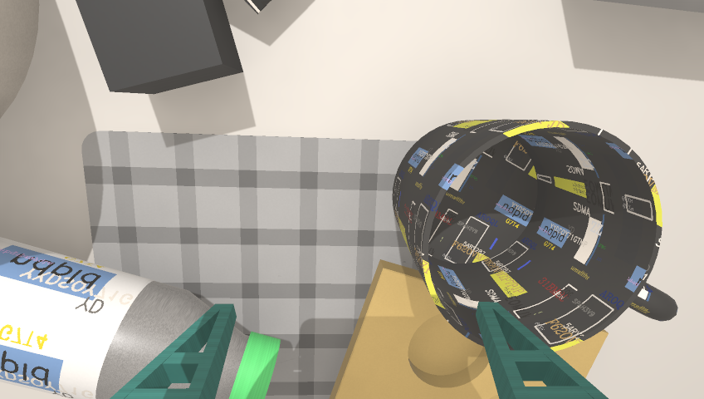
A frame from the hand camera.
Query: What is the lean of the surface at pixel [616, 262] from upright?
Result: ~2°.
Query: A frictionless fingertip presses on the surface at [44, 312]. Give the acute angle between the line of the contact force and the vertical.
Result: ~42°.
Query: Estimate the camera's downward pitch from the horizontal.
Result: ~76°.
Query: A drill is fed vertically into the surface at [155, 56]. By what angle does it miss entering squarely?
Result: ~0°.
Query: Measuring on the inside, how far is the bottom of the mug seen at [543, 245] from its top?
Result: ~6.3 cm.
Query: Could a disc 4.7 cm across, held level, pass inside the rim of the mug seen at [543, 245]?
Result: Yes.
